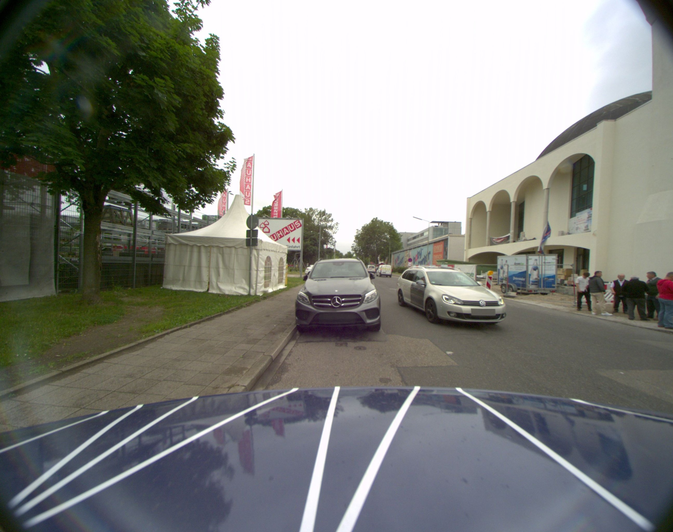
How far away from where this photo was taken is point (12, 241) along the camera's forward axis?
6.07m

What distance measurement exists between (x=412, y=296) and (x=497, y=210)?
110 feet

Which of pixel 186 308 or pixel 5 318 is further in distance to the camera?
pixel 186 308

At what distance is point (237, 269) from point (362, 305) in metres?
6.68

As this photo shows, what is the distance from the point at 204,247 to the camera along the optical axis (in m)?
9.66

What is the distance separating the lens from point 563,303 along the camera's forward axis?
12523 millimetres

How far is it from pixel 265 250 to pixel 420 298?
663 centimetres

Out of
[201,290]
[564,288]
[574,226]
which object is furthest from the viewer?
[574,226]

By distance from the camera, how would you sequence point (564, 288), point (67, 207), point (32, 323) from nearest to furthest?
point (32, 323), point (67, 207), point (564, 288)

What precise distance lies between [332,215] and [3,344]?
69.7 metres

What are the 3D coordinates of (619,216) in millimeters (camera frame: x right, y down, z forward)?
(18188, -3333, 15241)

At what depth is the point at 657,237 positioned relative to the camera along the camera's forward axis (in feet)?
41.8

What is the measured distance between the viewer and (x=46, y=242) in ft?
22.2

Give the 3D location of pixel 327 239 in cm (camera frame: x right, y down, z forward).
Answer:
(-308, -882, 7176)

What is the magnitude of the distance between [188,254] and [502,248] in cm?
2929

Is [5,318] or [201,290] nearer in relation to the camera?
[5,318]

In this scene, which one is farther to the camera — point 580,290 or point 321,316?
point 580,290

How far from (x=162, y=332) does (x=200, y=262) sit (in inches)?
223

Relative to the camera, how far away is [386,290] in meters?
15.1

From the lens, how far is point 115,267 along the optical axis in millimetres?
8949

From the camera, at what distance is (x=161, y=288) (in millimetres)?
9815

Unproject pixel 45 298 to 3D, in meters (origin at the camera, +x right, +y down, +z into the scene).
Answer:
(-8.35, 0.84, 6.74)

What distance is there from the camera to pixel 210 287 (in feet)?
37.0
